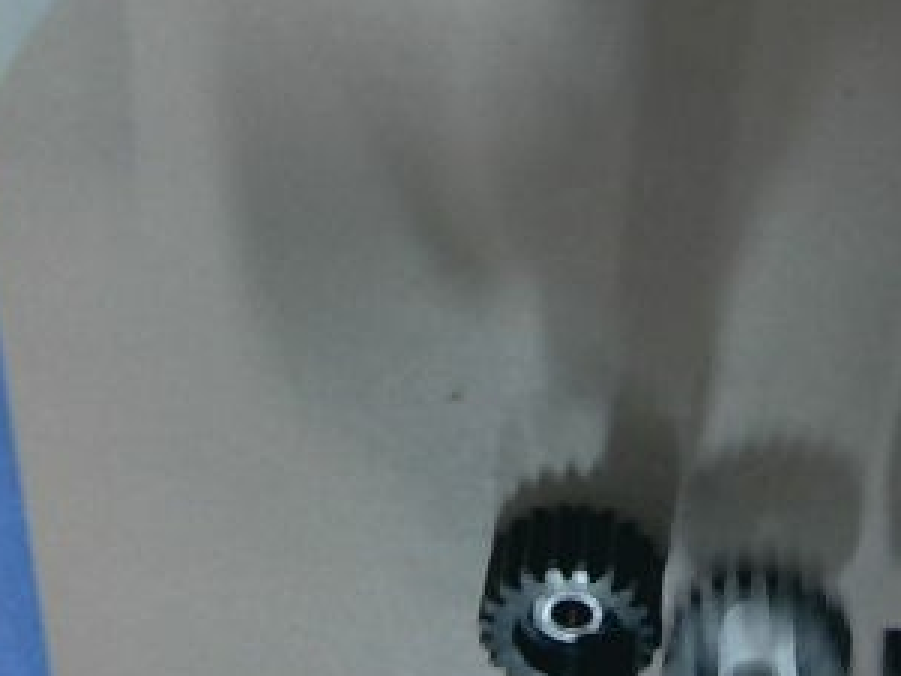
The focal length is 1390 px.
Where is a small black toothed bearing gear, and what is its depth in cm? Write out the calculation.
Location: (573, 572)
Edge pixels: (483, 599), (660, 599)
Size in the image = 660 − 483 = 177 px
True size ≈ 2.1 cm
Depth = focal length × true size / size in the image = 1390 × 2.1 / 177 = 16.5 cm
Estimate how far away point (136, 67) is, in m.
0.14
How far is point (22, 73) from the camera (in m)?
0.14
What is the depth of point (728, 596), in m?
0.17
